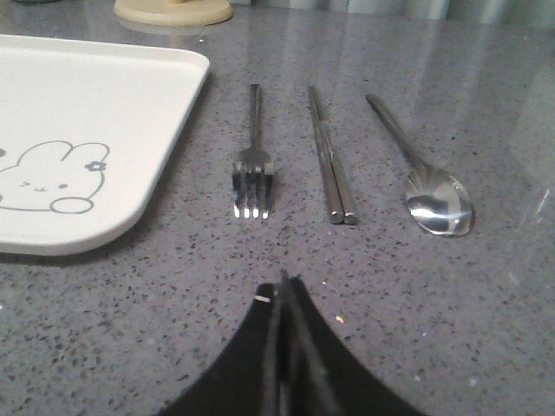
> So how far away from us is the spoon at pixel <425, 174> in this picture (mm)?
The camera is 263 mm from the spoon at pixel <425, 174>.
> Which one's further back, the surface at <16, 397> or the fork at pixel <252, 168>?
That would be the fork at pixel <252, 168>.
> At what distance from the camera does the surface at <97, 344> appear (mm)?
Around 157 mm.
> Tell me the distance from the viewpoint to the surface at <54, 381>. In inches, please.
Roughly 5.7 in from the viewpoint.
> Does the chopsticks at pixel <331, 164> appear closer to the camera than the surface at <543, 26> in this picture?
yes
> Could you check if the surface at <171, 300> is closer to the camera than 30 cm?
yes
